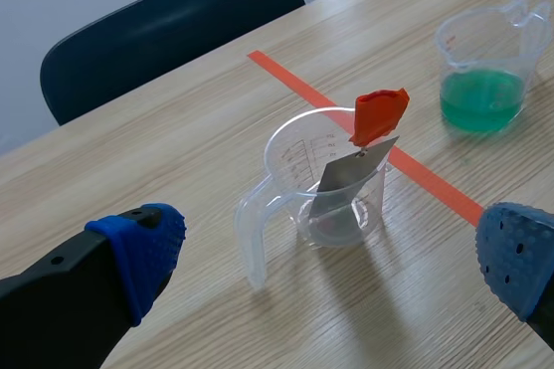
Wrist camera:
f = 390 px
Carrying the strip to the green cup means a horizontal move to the right in the frame.
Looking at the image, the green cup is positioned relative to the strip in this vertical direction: up.
